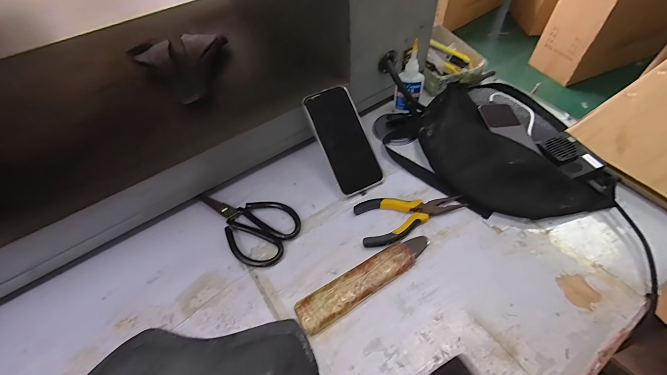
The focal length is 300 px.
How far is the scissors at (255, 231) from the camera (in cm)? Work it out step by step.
Opposite edges: (204, 203), (295, 211)
Real size parallel to the image plane ~ 13.3 cm
Size in pixels = sqrt((295 - 204)**2 + (211 - 203)**2) = 91 px
Distance from the camera = focal length * real size / size in pixels = 300 * 13.3 / 91 = 43.8 cm
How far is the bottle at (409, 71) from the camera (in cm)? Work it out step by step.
Opposite edges: (418, 38), (399, 111)
Real size parallel to the image plane ~ 12.9 cm
Size in pixels = sqrt((418 - 399)**2 + (111 - 38)**2) = 75 px
Distance from the camera = focal length * real size / size in pixels = 300 * 12.9 / 75 = 51.6 cm
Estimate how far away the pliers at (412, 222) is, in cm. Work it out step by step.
Opposite edges: (353, 211), (466, 205)
Real size parallel to the image plane ~ 16.0 cm
Size in pixels = sqrt((466 - 353)**2 + (211 - 205)**2) = 113 px
Distance from the camera = focal length * real size / size in pixels = 300 * 16.0 / 113 = 42.5 cm
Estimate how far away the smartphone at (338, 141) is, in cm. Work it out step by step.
Opposite edges: (321, 90), (364, 191)
Real size parallel to the image plane ~ 16.9 cm
Size in pixels = sqrt((364 - 321)**2 + (191 - 90)**2) = 110 px
Distance from the camera = focal length * real size / size in pixels = 300 * 16.9 / 110 = 46.1 cm
